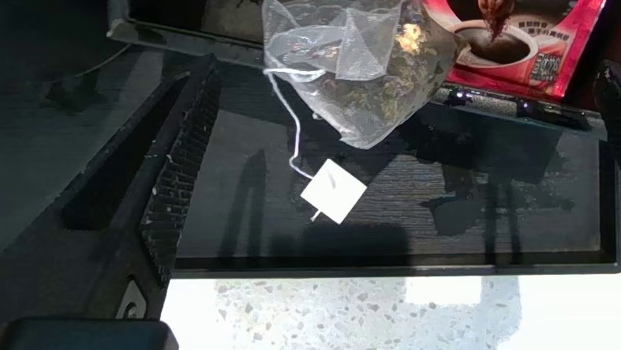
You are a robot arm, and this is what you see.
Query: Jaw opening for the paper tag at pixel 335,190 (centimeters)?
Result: About 2 centimeters
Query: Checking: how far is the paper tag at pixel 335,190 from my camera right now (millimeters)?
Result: About 222 millimeters
